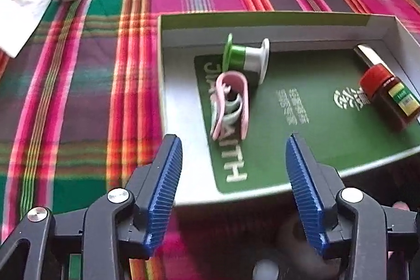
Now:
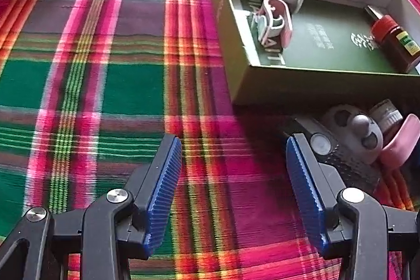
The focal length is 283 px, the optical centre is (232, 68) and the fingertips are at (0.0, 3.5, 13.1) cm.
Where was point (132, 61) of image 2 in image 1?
[75, 175]
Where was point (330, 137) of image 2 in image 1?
[280, 261]
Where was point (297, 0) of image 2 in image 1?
[260, 68]
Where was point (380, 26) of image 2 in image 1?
[370, 77]
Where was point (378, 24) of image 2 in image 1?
[367, 75]
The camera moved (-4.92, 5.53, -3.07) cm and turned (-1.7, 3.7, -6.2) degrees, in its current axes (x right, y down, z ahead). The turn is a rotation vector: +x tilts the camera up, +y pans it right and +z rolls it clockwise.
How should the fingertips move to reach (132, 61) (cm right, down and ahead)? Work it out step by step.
Match in image 1: (75, 175)
Lens distortion: too large to triangulate
Depth ≈ 17.4 cm
Right of the camera ≈ -6.4 cm
Down from the camera ≈ -0.4 cm
From the fingertips = (right, down, depth) - fingertips = (-6.4, -0.4, 17.4) - (0.0, 3.5, 13.1) = (-6.4, -3.9, 4.3) cm
Would closing now pinch that exact spot? no
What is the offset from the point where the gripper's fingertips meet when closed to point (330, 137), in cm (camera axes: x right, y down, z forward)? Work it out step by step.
Match in image 1: (280, 261)
Lens distortion: too large to triangulate
Depth ≈ 14.8 cm
Right of the camera ≈ 5.5 cm
Down from the camera ≈ 3.9 cm
From the fingertips = (right, down, depth) - fingertips = (5.5, 3.9, 14.8) - (0.0, 3.5, 13.1) = (5.5, 0.4, 1.7) cm
Would closing now pinch that exact spot? no
